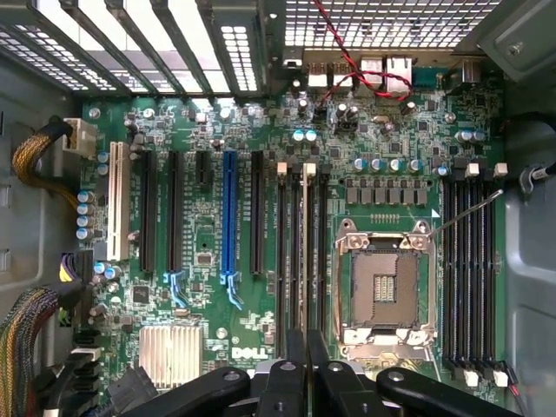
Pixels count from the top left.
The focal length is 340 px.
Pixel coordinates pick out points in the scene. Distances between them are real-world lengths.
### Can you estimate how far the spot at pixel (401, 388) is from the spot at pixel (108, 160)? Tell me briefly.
Around 0.243 metres, point to point.

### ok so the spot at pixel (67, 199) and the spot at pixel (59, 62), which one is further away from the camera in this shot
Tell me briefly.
the spot at pixel (67, 199)

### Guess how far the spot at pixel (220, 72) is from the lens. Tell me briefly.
Roughly 0.220 metres.

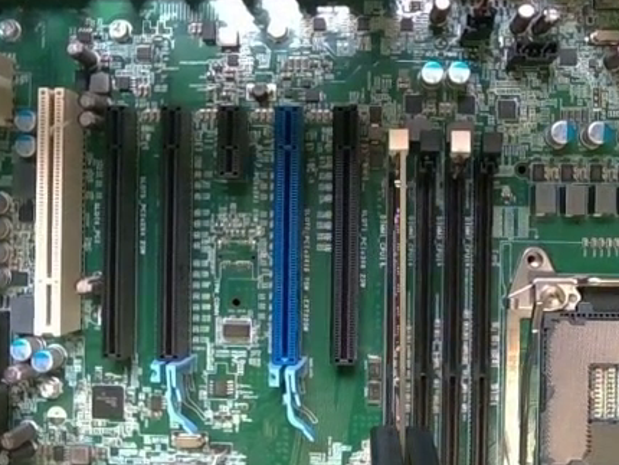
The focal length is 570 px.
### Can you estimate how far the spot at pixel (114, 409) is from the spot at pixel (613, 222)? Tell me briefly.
Around 0.194 metres, point to point.

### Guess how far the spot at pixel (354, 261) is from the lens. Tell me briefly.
Roughly 0.202 metres.

